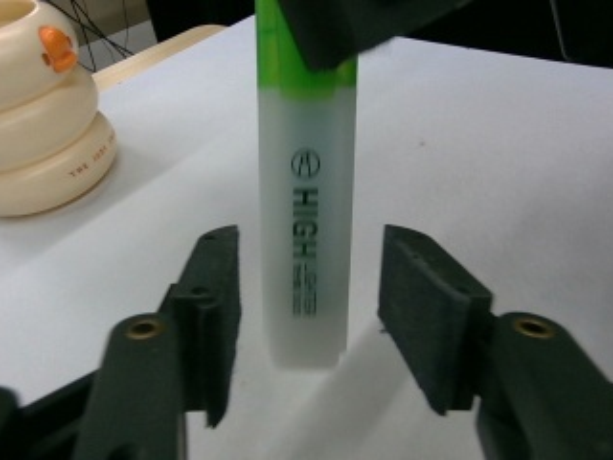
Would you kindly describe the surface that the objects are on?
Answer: They are on a plain, whitish tabletop.
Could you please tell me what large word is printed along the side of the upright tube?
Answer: The large dark lettering on the tube reads "HIGH".
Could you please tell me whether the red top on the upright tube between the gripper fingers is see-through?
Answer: The top is green, not red.
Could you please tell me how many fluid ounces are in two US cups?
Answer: There are 16 US fluid ounces in two US cups.
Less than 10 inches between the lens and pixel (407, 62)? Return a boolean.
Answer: false
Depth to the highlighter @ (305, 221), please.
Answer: approximately 4.3 inches
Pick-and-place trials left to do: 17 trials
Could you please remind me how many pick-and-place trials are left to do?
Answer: There are 17 trials left to do.
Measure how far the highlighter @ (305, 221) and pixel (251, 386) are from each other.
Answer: approximately 3.4 inches
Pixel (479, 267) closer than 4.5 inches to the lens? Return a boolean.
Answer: false
